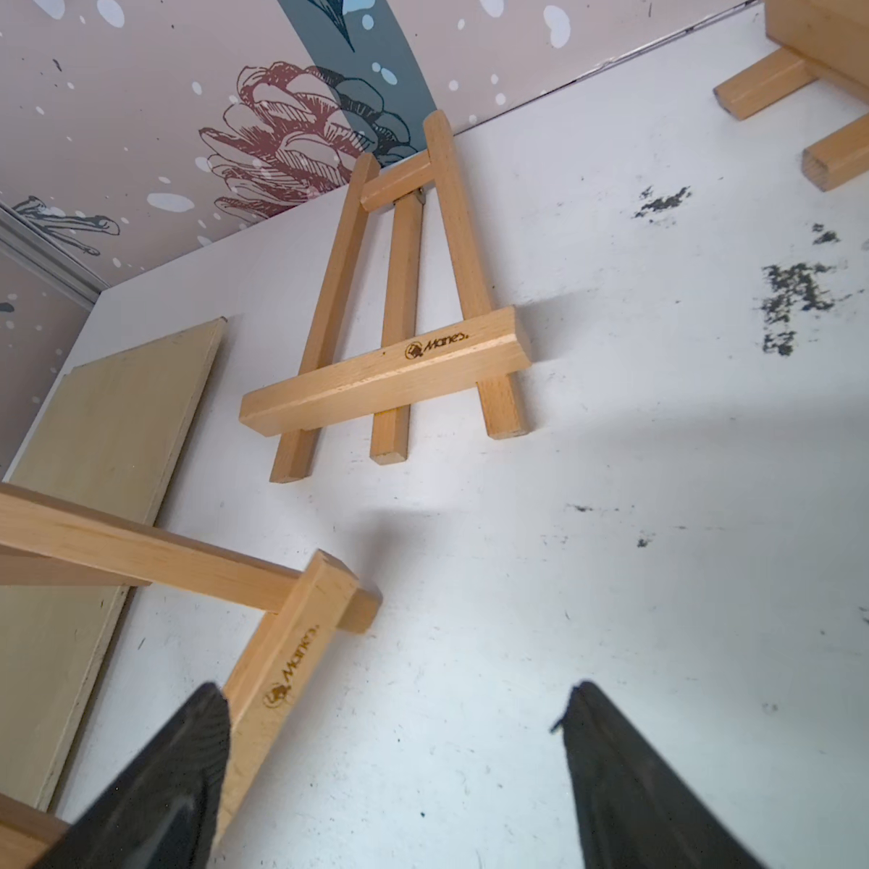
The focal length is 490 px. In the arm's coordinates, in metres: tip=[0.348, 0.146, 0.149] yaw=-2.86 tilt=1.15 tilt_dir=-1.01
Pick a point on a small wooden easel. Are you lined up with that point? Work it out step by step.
Small wooden easel: pixel (474, 351)
Going straight down, the gripper lands at: (579, 750)
Gap right in the image ≈ -0.006 m
Gap up in the image ≈ 0.157 m
Image right, in the arm's axes = (cos(yaw), sin(yaw)) = (cos(-2.86), sin(-2.86)) = (-0.961, -0.278)
Image up, in the arm's axes = (-sin(yaw), cos(yaw)) = (0.278, -0.961)
Move = gap right × image right + gap up × image up = -0.006 × (-0.961, -0.278) + 0.157 × (0.278, -0.961) = (0.049, -0.149) m
Goal = tip + move = (0.348, 0.146) + (0.049, -0.149) = (0.397, -0.003) m
Length of the move = √(0.049² + (-0.149)²) = 0.157 m
Lined up (within 0.02 m)? 0.157 ≥ 0.02, so no
